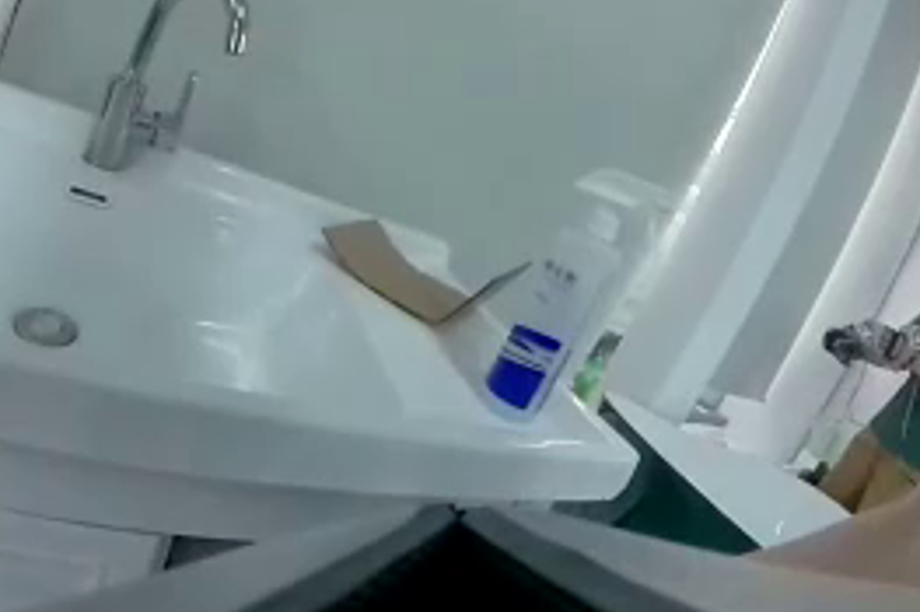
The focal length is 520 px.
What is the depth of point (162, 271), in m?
0.55
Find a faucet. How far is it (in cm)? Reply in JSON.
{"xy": [124, 131], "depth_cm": 54.9}
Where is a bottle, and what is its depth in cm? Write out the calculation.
Position in the image: (568, 288)
Opposite edges: (503, 403), (605, 208)
Span in the image = sqrt((605 - 503)^2 + (403 - 208)^2) = 220 px
Actual span ≈ 20.0 cm
Distance from the camera = focal length * actual span / span in the image = 520 * 20.0 / 220 = 47.3 cm
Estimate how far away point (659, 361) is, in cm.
134.0
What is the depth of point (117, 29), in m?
0.69
